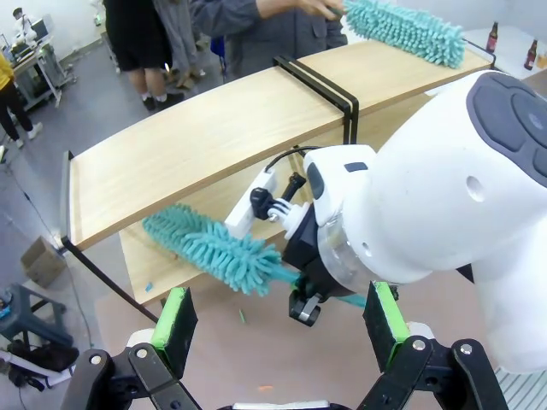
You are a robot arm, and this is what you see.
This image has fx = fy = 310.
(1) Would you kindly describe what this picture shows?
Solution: A white robot arm holds a fluffy teal duster by a light wooden shelf with black metal supports, while a person reaches over from behind with a similar duster and other people stand in the background.
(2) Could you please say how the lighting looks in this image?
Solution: Bright, with some overexposed white areas.
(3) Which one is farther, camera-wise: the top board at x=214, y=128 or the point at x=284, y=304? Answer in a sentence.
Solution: Between the top board at x=214, y=128 and the point at x=284, y=304, the object deeper in the scene is the point at x=284, y=304.
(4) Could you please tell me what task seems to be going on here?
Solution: A robot arm seems to be dusting a wooden shelf.
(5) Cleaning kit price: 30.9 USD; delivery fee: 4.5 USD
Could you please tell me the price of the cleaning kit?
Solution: 30.9 USD
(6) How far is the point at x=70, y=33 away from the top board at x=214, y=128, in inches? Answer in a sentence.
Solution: Measured point to point, the point at x=70, y=33 and the top board at x=214, y=128 are 173.5 inches apart.
